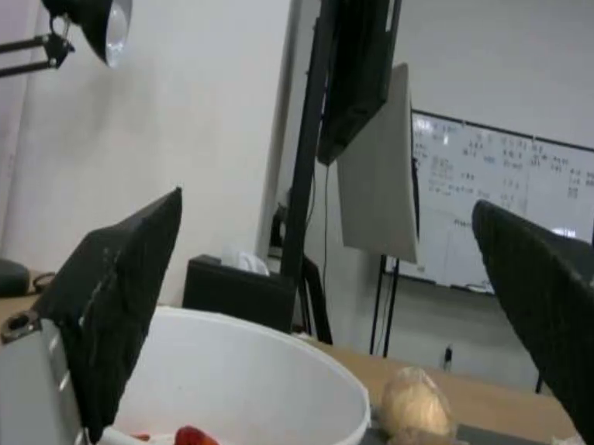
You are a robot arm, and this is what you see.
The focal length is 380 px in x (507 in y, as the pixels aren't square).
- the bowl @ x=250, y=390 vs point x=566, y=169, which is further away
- point x=566, y=169
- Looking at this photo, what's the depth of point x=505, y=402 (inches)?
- 26.5 inches
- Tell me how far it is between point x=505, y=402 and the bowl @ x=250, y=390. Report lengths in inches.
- 20.7 inches
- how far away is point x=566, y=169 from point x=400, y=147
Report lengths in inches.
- 75.7 inches
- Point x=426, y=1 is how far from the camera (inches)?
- 113.9 inches
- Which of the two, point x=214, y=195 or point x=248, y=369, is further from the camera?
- point x=214, y=195
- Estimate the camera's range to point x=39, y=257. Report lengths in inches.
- 31.4 inches
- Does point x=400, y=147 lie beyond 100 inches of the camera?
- nope
